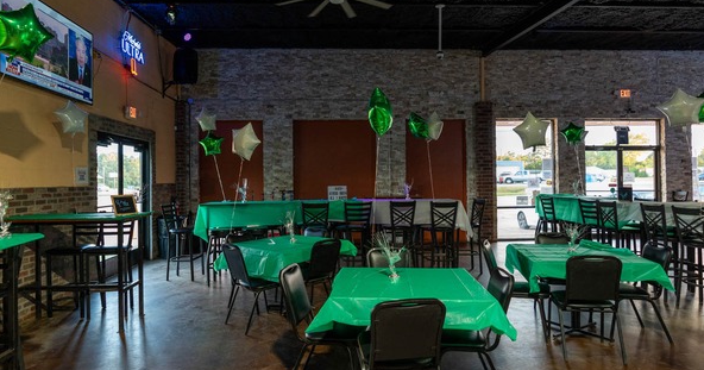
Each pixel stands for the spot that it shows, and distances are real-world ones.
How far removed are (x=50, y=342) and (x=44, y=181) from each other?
177 cm

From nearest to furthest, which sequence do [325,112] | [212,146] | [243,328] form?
[243,328], [212,146], [325,112]

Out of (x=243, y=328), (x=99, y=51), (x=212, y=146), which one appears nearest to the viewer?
(x=243, y=328)

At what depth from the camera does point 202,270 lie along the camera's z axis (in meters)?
6.86

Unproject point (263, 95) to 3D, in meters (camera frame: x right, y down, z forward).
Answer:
(-1.85, -1.86, 9.51)

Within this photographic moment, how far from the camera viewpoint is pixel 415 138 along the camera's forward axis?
984 centimetres

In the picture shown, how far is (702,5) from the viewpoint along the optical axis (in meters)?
7.48

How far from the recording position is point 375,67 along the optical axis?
31.7ft

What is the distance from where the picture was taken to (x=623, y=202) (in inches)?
276

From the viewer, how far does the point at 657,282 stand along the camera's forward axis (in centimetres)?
406

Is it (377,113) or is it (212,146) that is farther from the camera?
(212,146)

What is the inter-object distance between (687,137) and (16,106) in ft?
39.5

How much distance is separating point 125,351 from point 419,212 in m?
4.58

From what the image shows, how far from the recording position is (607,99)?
1003 cm

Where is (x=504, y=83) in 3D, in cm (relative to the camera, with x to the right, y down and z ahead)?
(326, -217, 994)

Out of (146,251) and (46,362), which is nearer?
(46,362)

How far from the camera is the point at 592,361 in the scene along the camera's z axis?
145 inches

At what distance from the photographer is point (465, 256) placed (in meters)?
8.26

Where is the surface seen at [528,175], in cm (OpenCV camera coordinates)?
(396, -22, 1050)

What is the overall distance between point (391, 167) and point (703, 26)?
6.24 m

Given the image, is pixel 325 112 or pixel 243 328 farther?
pixel 325 112

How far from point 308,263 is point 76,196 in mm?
3109

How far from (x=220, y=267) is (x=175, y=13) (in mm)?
4341
